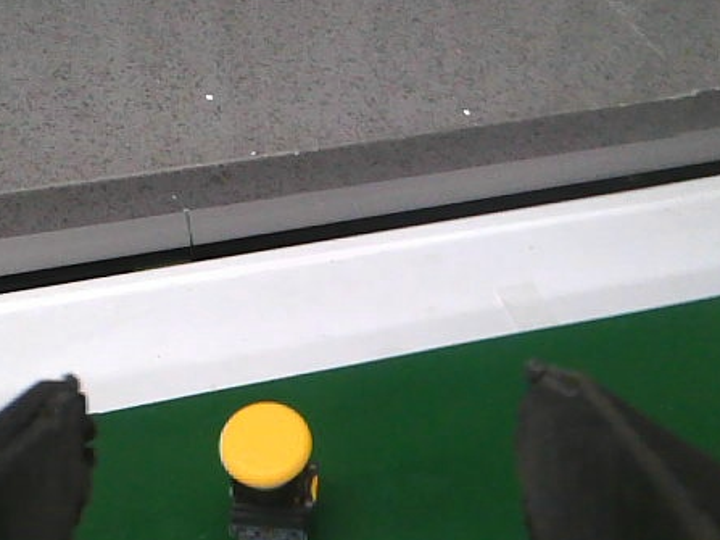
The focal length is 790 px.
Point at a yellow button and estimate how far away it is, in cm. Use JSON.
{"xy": [264, 440], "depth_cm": 33.5}
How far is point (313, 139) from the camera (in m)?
0.546
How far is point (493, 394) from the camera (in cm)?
42.8
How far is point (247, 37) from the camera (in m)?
0.640
